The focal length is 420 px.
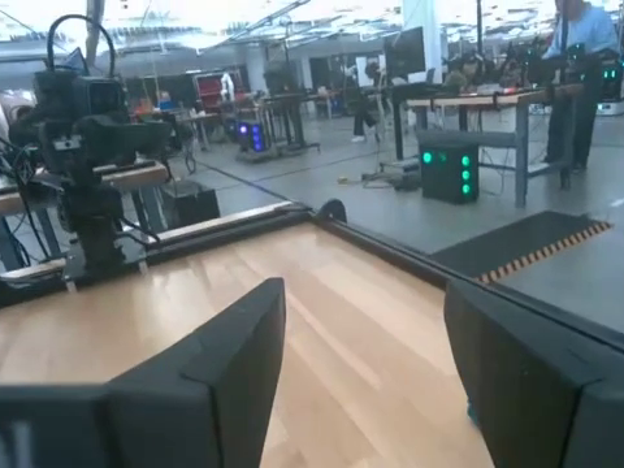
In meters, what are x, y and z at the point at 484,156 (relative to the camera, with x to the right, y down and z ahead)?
(1.680, -0.754, 4.029)

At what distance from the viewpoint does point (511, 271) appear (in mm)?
2436

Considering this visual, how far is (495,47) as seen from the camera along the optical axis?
4342 mm

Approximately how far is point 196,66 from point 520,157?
152.04 inches

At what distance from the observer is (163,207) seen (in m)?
3.098

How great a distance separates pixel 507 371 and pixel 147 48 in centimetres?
572.8

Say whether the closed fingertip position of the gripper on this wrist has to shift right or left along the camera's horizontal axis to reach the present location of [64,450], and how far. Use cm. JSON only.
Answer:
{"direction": "left", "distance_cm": 3.6}

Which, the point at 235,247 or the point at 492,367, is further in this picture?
the point at 235,247

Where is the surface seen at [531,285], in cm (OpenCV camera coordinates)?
(120.0, 28.1, 224.9)

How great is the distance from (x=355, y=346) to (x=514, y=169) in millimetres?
3563

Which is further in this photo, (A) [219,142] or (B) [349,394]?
(A) [219,142]

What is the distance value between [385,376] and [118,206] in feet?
1.715

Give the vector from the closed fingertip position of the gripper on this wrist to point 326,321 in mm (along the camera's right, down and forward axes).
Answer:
(2, 81, 371)

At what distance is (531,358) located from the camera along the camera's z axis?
68 mm

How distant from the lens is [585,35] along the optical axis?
11.714 feet

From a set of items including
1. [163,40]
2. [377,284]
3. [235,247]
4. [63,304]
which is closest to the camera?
[377,284]

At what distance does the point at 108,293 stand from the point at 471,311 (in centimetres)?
67.3

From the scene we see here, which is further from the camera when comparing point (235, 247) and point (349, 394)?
point (235, 247)

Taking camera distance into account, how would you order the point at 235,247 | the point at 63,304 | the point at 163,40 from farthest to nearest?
1. the point at 163,40
2. the point at 235,247
3. the point at 63,304

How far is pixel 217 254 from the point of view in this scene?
765 mm

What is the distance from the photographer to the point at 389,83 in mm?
4482

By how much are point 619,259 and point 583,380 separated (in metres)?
2.907

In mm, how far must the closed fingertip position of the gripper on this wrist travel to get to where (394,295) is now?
417

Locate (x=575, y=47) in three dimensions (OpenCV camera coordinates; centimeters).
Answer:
(226.8, -160.7, 349.9)

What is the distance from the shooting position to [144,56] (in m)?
5.003

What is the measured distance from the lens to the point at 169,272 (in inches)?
27.82

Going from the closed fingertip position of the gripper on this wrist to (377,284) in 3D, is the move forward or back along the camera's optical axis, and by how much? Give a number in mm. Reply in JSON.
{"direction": "forward", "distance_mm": 442}
